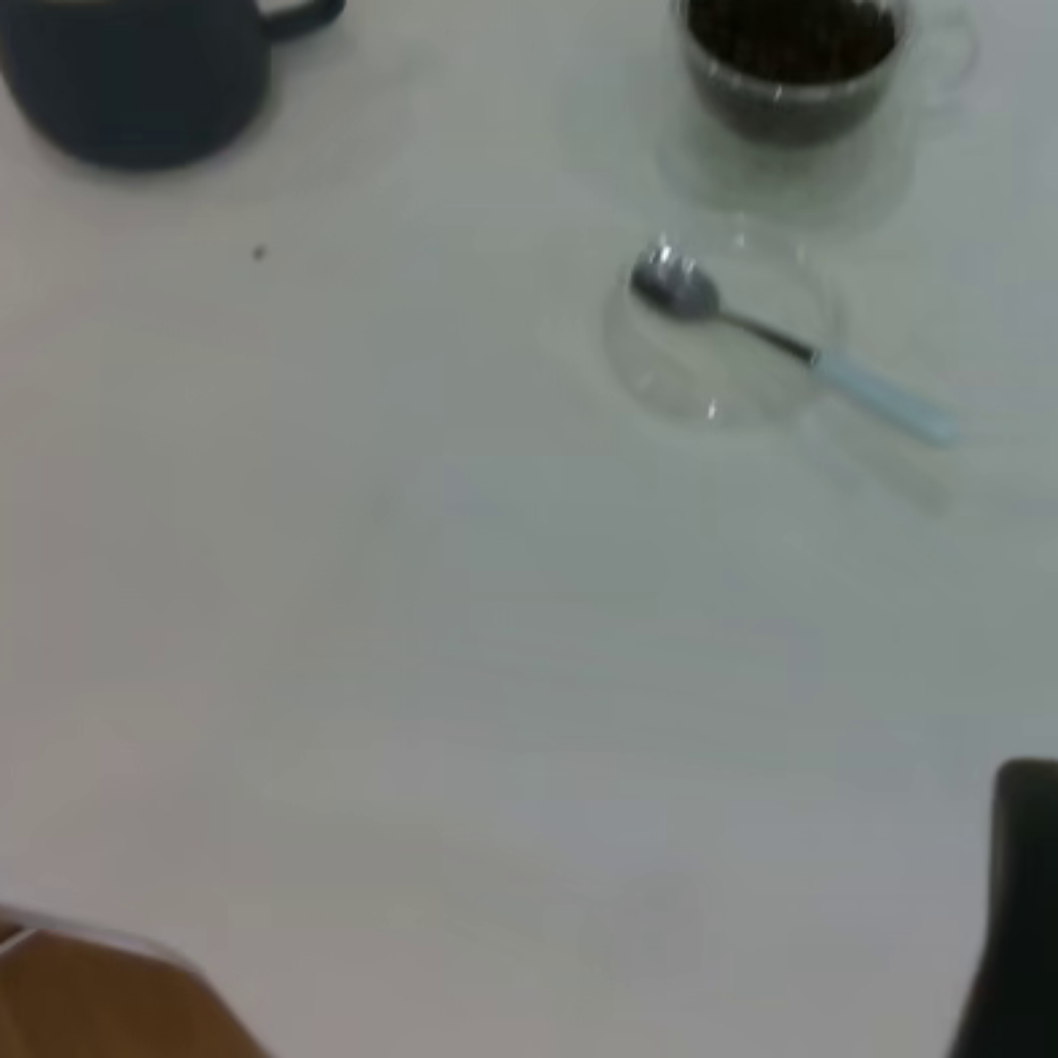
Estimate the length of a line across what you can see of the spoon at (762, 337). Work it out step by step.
Physical size ≈ 13.1 cm
Edge pixels: (635, 260), (941, 445)
Size in pixels = √((941 − 635)² + (445 − 260)²) = 358 px
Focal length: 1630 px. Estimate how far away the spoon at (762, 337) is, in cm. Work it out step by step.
Distance from the camera = focal length × physical size / size in pixels = 1630 × 13.1 / 358 = 59.6 cm
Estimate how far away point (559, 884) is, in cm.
46.5
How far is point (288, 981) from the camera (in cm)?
44.6
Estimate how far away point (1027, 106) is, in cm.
65.4
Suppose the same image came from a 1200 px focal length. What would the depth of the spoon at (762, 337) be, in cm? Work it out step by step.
Distance from the camera = focal length × physical size / size in pixels = 1200 × 13.1 / 358 = 43.9 cm
